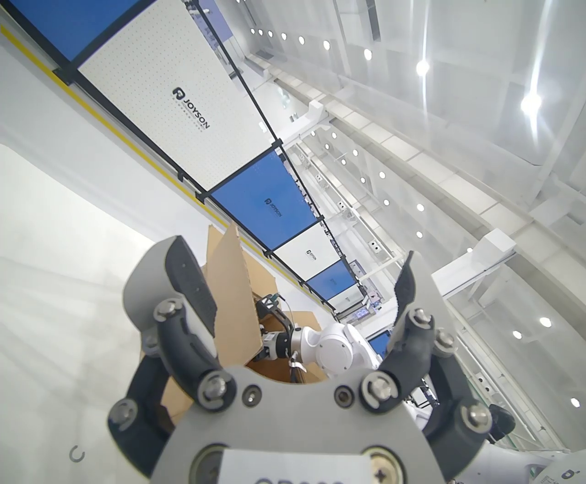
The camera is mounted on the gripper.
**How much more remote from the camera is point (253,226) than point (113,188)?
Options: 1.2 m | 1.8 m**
1.8 m

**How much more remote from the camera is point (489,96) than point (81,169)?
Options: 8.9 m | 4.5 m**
4.5 m

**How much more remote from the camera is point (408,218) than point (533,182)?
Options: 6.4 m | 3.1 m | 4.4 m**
3.1 m

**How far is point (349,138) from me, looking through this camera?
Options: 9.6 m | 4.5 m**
9.6 m

